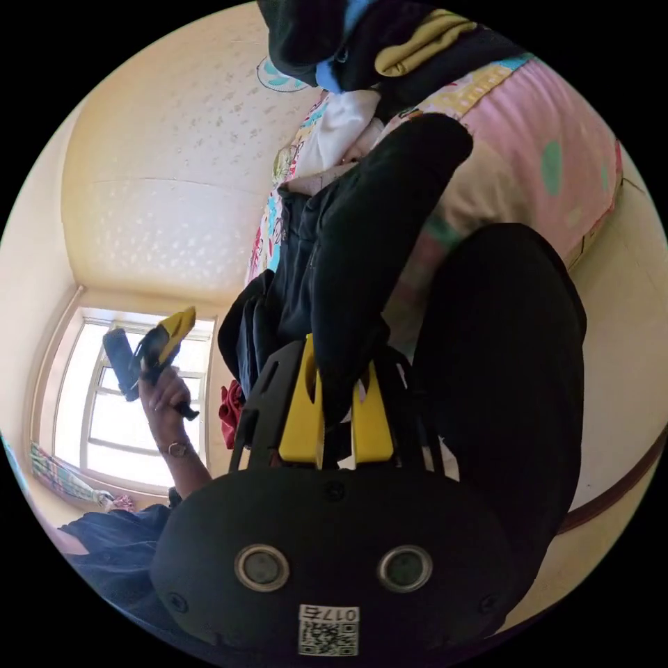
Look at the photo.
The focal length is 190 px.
> How far is point (320, 502) from me, looking through this camera? [millimetres]
about 41 millimeters
> Range to point (387, 474)? [millimetres]
about 47 millimeters
> what is distance of point (320, 483) to the camera
[millimetres]
about 45 millimeters
> Checking: how far is point (320, 483) from point (320, 502)? [millimetres]
about 5 millimeters
